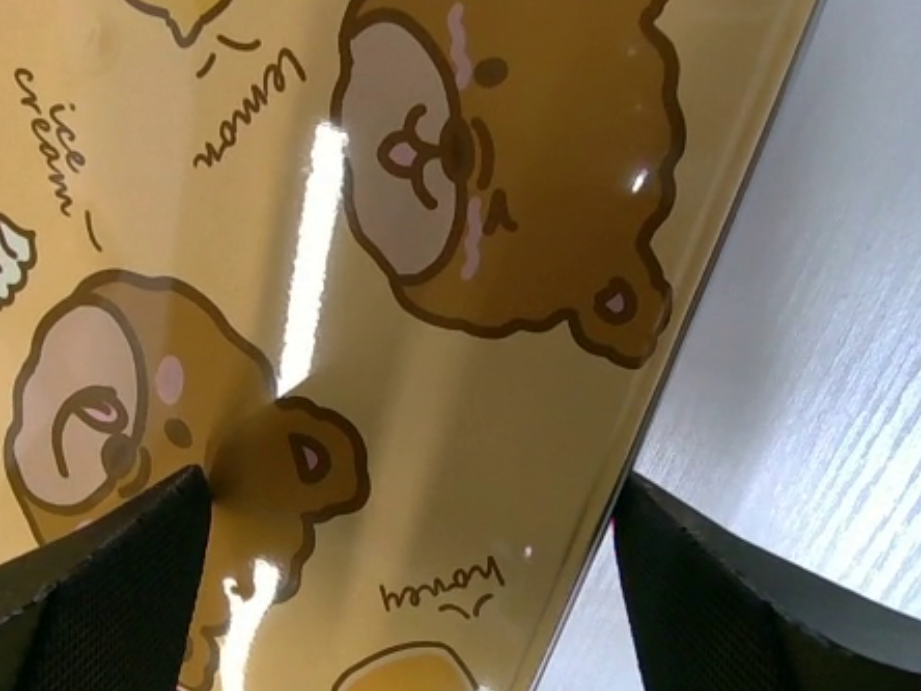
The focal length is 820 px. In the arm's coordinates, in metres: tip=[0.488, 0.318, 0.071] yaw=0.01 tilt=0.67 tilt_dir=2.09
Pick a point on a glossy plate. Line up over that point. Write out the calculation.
Glossy plate: pixel (326, 198)
Going straight down, the gripper lands at: (409, 487)
Gap right in the image ~ -0.005 m
Gap up in the image ~ 0.053 m
Image right, in the arm's axes = (cos(yaw), sin(yaw)) = (cos(0.01), sin(0.01)) = (1.000, 0.010)
Image up, in the arm's axes = (-sin(yaw), cos(yaw)) = (-0.010, 1.000)
Move = gap right * image right + gap up * image up = -0.005 * (1.000, 0.010) + 0.053 * (-0.010, 1.000) = (-0.006, 0.053) m
Target = tip + move = (0.488, 0.318) + (-0.006, 0.053) = (0.482, 0.371) m
Distance to move = sqrt((-0.006)**2 + 0.053**2) = 0.053 m
Lined up before the move (within 0.02 m)? 0.053 >= 0.02, so no
